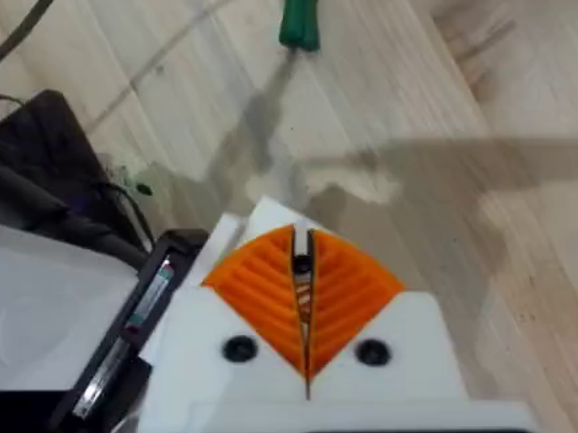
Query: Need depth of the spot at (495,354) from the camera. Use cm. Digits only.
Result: 36.6
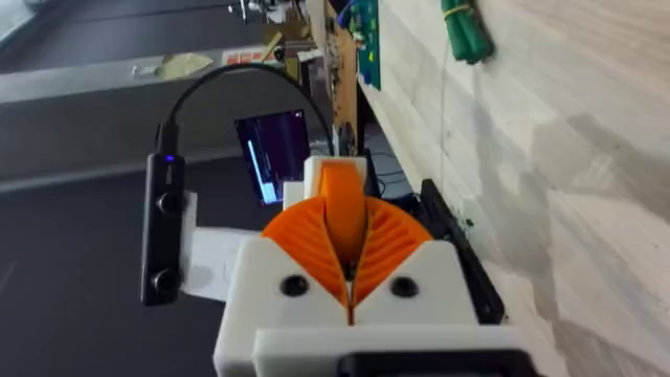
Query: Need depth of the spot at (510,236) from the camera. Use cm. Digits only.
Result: 33.4
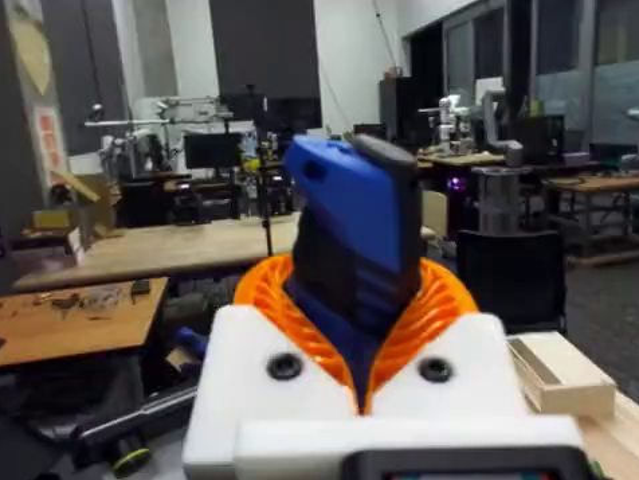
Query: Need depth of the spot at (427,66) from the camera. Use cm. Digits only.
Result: 713.2
